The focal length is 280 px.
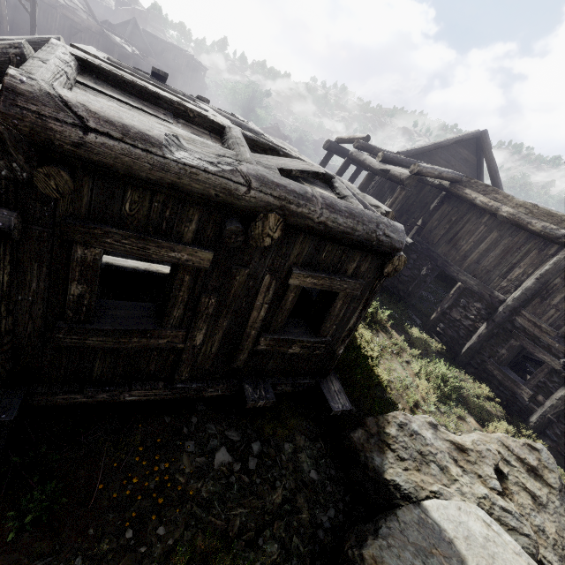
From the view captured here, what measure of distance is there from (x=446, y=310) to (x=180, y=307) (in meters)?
10.5

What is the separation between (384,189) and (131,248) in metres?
14.5

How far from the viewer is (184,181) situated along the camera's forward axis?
2549 mm

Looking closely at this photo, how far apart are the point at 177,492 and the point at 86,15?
45202mm

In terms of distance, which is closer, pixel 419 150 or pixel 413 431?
pixel 413 431

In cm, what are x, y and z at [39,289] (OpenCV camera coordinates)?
(-228, 6, 265)

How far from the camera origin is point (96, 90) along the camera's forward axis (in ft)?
11.0

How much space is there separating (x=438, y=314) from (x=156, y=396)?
10.4 meters

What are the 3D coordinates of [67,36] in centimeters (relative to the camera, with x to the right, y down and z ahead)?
(-2200, -2516, 2891)

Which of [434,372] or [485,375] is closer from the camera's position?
[434,372]

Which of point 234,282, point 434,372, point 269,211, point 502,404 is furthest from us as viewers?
point 502,404

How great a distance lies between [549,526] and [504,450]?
98 cm

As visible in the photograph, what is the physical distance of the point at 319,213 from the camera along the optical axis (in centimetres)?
331

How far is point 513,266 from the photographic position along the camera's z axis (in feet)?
30.3

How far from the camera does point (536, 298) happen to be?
8562 mm

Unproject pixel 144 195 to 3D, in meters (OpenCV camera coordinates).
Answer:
(-1.26, -0.79, 2.58)

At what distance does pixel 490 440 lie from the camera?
4.84m

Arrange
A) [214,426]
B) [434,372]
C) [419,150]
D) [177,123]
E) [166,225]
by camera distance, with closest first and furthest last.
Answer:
[166,225] < [177,123] < [214,426] < [434,372] < [419,150]

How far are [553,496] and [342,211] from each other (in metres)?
5.59

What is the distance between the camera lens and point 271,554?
10.8ft

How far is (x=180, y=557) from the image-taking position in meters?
2.86

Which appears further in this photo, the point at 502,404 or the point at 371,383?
the point at 502,404

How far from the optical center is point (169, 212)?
2742 mm
